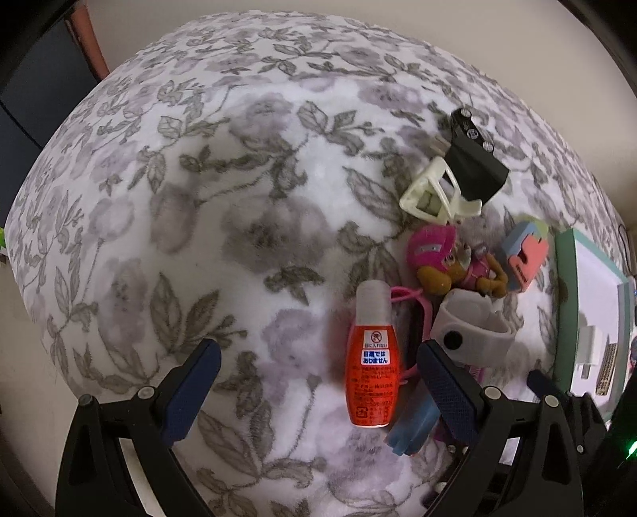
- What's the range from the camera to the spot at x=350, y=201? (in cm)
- 16.3 centimeters
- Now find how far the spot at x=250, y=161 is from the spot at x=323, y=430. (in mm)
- 192 millimeters
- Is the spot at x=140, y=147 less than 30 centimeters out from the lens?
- Yep
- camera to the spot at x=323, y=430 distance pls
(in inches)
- 5.0 inches
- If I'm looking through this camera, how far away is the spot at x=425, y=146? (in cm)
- 18.2 centimeters
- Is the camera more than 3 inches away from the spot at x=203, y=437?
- Yep
